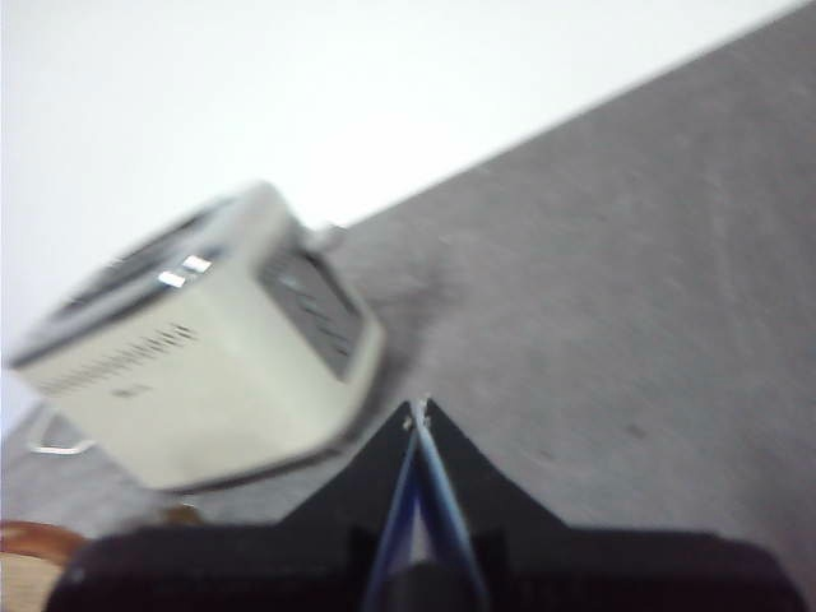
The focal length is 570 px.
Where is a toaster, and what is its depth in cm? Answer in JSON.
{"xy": [217, 356], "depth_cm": 38.4}
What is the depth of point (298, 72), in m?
0.756
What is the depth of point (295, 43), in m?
0.736
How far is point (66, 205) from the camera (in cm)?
94.6
